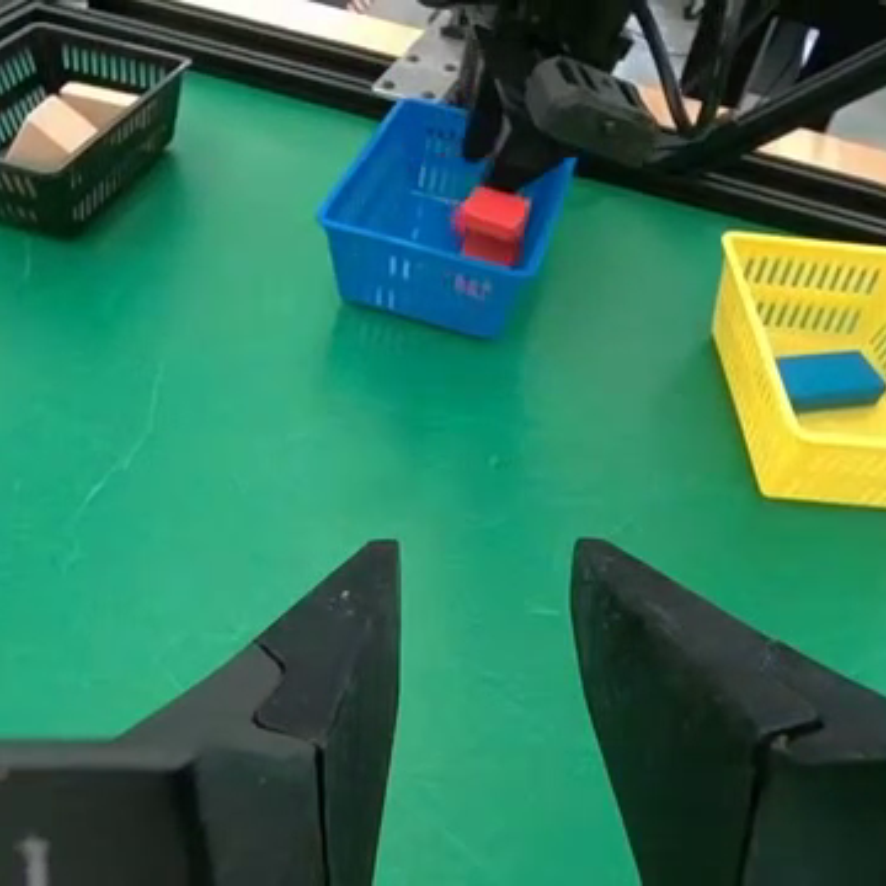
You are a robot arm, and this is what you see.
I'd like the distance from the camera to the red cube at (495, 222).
It's about 0.400 m away.
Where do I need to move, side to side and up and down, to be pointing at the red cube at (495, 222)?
Slide 0.030 m to the right and 0.026 m up.
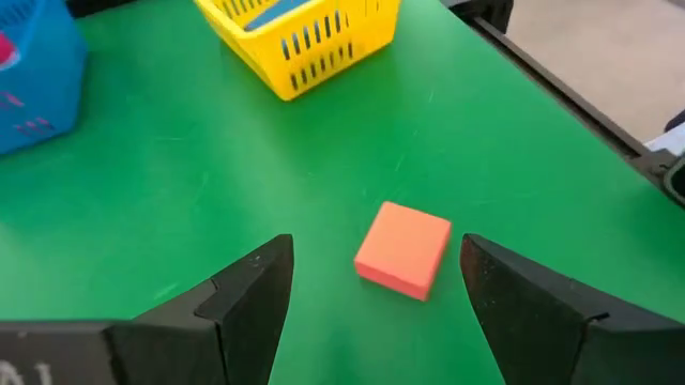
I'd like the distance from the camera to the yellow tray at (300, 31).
It's about 0.195 m away.
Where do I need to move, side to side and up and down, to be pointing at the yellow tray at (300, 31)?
Slide 0.036 m to the left and 0.076 m up.
